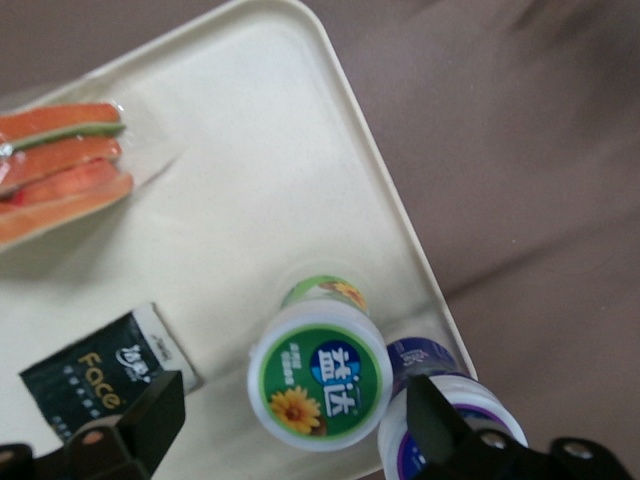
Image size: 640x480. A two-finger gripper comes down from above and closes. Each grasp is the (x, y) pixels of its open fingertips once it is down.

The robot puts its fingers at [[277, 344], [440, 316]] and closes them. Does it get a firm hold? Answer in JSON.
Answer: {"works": false, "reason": "finger_hits_object"}

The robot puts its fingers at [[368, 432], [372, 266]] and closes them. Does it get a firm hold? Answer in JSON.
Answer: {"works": false, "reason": "blocked"}

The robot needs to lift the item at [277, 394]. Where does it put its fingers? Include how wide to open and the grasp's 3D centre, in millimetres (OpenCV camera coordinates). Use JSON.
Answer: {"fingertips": [[235, 347], [405, 358]], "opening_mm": 77, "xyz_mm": [-2, 51, 174]}

